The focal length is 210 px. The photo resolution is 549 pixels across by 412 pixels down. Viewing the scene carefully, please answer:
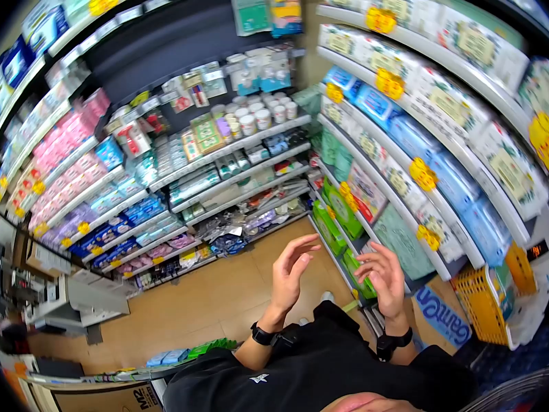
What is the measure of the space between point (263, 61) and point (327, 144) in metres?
0.541

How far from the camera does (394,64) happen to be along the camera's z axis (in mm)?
393

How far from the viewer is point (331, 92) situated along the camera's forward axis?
72.9 centimetres

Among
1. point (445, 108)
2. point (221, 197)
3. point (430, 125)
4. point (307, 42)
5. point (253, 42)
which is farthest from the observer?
point (221, 197)

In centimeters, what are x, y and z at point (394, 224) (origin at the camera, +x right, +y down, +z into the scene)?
(48.8, 7.7, 76.7)

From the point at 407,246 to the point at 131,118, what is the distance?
1221 millimetres

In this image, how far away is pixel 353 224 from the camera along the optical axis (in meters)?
1.168

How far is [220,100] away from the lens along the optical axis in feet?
3.271

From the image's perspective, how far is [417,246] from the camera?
686 millimetres

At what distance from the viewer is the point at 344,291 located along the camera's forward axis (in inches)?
58.22

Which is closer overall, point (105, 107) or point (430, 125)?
point (430, 125)

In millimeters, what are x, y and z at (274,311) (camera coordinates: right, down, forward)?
(-1, 198, 366)

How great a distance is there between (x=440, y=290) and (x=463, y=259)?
0.263m

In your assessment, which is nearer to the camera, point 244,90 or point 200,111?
point 244,90

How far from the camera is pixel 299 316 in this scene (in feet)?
4.989

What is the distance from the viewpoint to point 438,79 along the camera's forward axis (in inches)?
11.95

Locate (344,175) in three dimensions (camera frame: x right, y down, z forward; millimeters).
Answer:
(356, -158, 1037)

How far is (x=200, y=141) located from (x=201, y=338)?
160.4 centimetres

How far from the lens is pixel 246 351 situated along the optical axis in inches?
14.95

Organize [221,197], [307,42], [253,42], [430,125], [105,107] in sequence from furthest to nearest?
[221,197] > [307,42] > [253,42] > [105,107] > [430,125]

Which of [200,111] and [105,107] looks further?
[200,111]

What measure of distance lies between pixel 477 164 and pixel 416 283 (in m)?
0.668

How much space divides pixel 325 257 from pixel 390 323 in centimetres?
139.0
